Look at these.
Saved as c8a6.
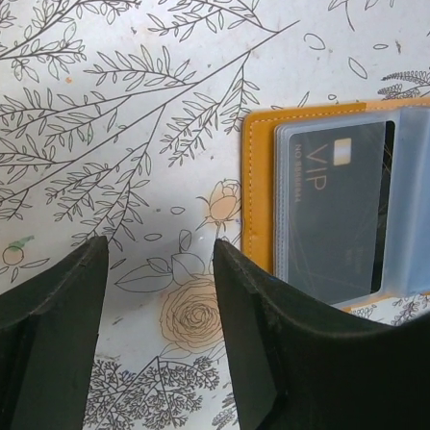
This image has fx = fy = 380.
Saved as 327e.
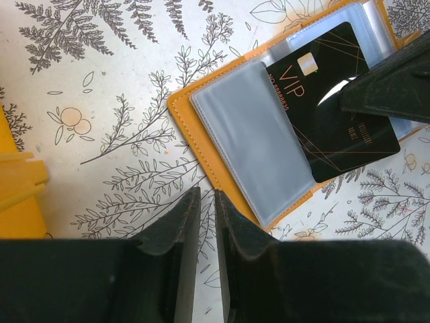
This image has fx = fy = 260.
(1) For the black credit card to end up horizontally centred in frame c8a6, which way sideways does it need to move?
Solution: left
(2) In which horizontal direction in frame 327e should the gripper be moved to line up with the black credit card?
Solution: right
